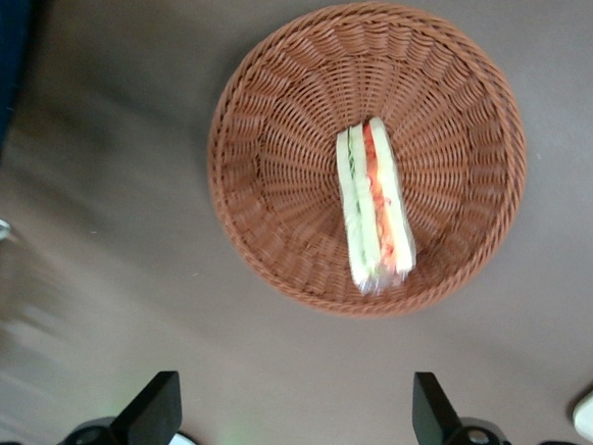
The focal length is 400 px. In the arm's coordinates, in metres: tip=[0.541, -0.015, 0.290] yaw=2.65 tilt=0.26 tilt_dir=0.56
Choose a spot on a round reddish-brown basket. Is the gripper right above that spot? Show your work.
Round reddish-brown basket: at (343, 65)
Spot straight below the gripper: (343, 223)
Error right in the picture ≈ -0.006 m
Error up in the picture ≈ 0.130 m
Picture right, in the arm's axes = (cos(yaw), sin(yaw)) = (cos(2.65), sin(2.65)) = (-0.882, 0.472)
Picture up, in the arm's axes = (-sin(yaw), cos(yaw)) = (-0.472, -0.882)
Move = error right × picture right + error up × picture up = -0.006 × (-0.882, 0.472) + 0.130 × (-0.472, -0.882) = (-0.056, -0.117) m
Target = tip + move = (0.541, -0.015) + (-0.056, -0.117) = (0.485, -0.132) m
Length of the move = √((-0.056)² + (-0.117)²) = 0.130 m
Lined up (within 0.02 m)? 0.130 ≥ 0.02, so no
